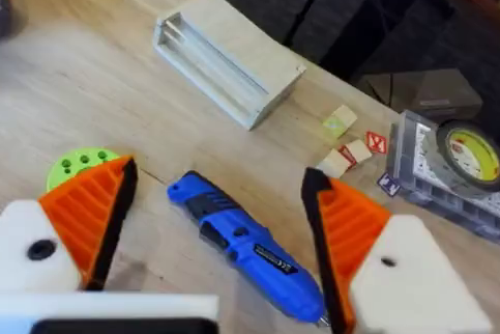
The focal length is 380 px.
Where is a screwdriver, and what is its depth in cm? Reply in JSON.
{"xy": [243, 242], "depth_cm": 38.9}
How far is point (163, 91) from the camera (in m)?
0.504
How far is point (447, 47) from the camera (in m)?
2.349
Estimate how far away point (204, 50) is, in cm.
51.4
